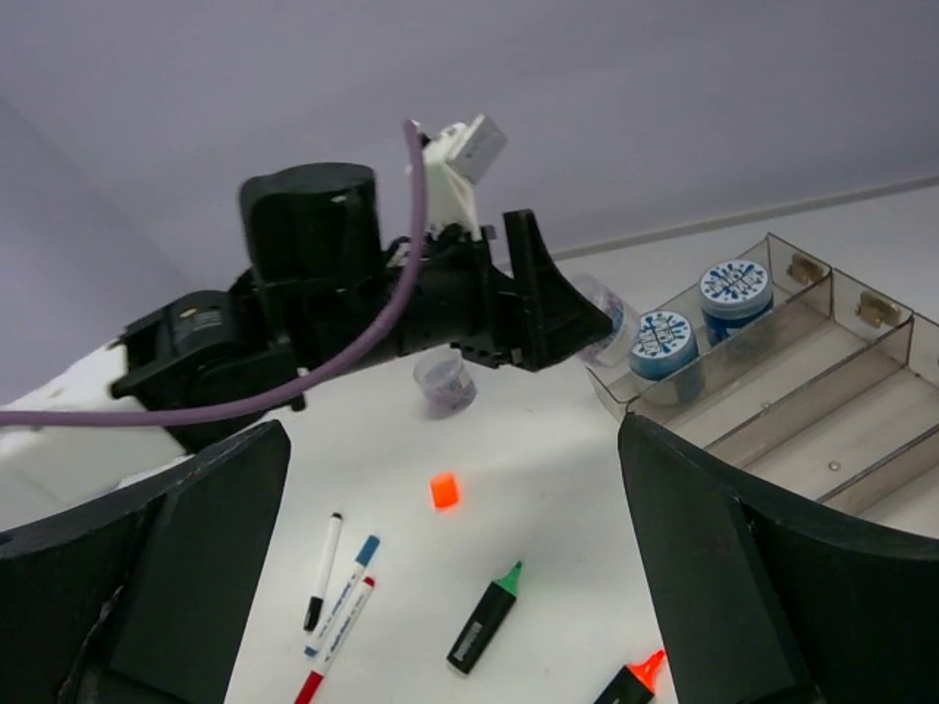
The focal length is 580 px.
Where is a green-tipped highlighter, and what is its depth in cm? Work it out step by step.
Location: (496, 602)
Edge pixels: (456, 666), (521, 562)
Span in the image = √((521 - 456)² + (666 - 562)²) = 123 px
Actual span ≈ 9.9 cm
Depth = focal length × actual span / span in the image = 580 × 9.9 / 123 = 46.7 cm
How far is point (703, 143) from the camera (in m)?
0.661
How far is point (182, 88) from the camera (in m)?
0.746
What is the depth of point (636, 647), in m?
0.434
